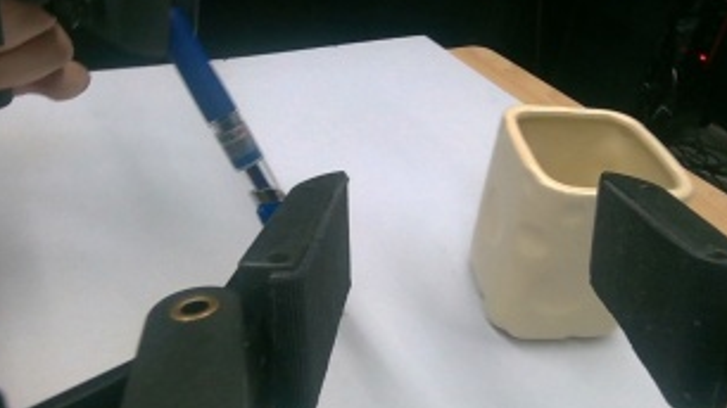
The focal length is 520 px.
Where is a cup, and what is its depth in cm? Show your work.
Position in the image: (561, 145)
Opposite edges: (554, 338), (605, 109)
Span in pixels = sqrt((605 - 554)^2 + (338 - 109)^2) = 235 px
Physical span: about 12.9 cm
Depth = focal length * physical span / span in pixels = 520 * 12.9 / 235 = 28.5 cm
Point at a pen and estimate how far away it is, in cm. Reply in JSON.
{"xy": [203, 84], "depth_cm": 17.9}
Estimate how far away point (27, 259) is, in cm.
28.1
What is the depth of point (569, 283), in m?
0.255
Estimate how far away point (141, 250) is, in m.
0.301
